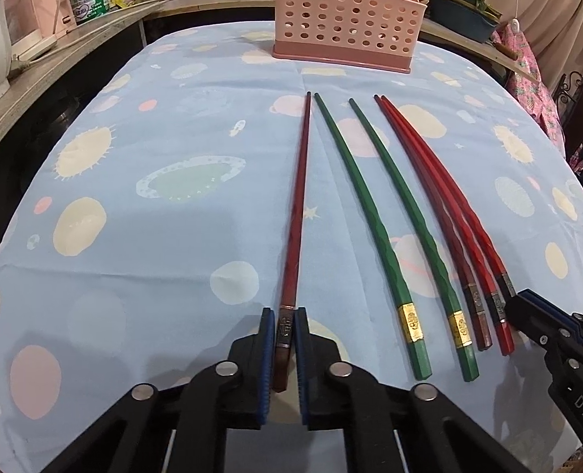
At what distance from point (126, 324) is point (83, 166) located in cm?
14.9

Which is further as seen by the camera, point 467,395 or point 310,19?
point 310,19

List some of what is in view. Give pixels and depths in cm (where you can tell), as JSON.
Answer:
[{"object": "pink perforated utensil holder", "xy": [346, 11], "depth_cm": 23.4}, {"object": "dark red chopstick", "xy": [298, 204], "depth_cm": 16.2}, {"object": "counter", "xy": [58, 55]}, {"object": "blue planet-print tablecloth", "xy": [139, 266], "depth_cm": 13.5}]

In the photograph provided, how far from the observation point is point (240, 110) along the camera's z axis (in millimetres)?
216

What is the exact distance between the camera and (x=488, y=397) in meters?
0.103

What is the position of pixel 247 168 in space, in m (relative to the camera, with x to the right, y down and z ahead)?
(-0.029, -0.045, 0.177)

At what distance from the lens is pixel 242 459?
89mm

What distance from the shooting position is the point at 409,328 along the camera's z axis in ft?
0.404

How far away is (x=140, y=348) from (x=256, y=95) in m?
0.224

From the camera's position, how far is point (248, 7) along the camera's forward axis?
43.9 cm

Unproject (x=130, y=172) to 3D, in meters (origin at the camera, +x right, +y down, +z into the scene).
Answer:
(-0.117, -0.048, 0.173)

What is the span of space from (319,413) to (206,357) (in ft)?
0.234

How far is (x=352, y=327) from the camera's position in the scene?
0.414ft

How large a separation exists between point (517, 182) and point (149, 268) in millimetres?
313

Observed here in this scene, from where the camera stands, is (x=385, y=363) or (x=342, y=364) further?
(x=385, y=363)

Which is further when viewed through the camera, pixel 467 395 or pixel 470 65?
pixel 470 65

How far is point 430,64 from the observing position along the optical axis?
13.35 inches

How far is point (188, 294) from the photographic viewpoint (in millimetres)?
130
